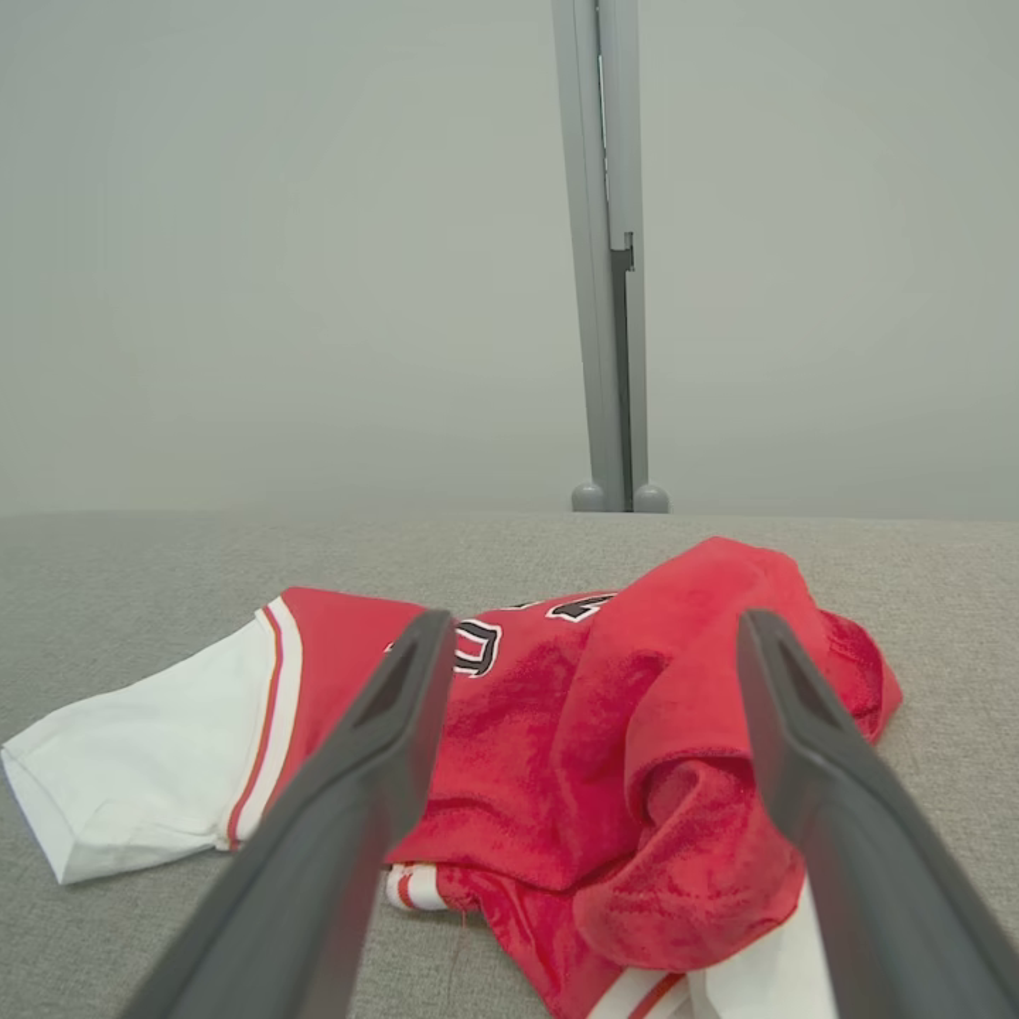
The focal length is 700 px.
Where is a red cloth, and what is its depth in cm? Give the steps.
Position in the image: (599, 837)
Edges: (524, 970), (740, 543)
Size in the image = √((740 - 524)² + (970 - 543)²) = 479 px
True size ≈ 15.5 cm
Distance = focal length × true size / size in the image = 700 × 15.5 / 479 = 22.7 cm
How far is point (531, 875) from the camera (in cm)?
21.7
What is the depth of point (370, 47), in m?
0.620
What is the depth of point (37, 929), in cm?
23.2
